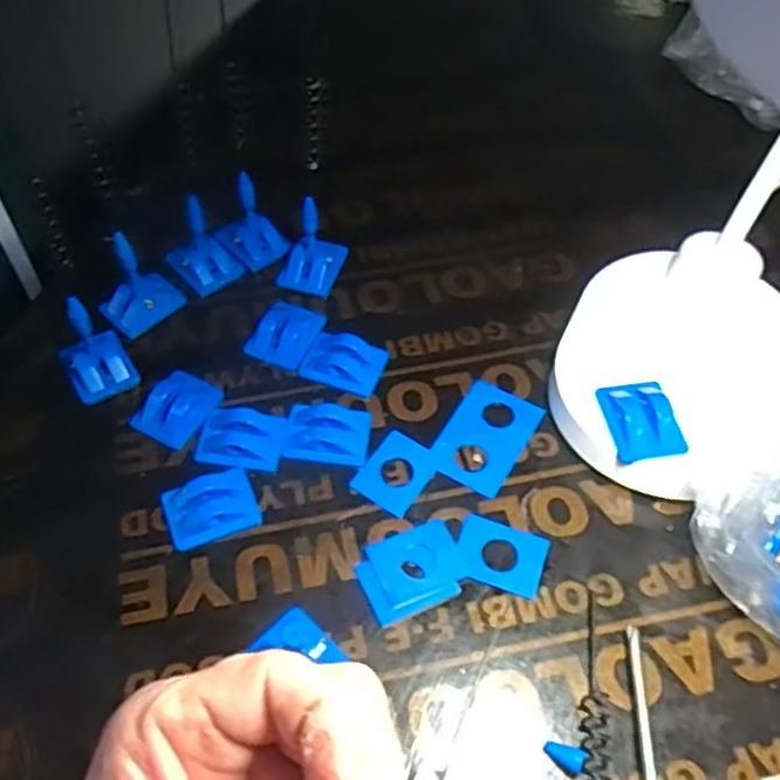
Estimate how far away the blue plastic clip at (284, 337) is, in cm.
44.7
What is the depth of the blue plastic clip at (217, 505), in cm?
38.3
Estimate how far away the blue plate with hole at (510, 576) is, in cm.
36.5
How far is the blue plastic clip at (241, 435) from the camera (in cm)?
40.4
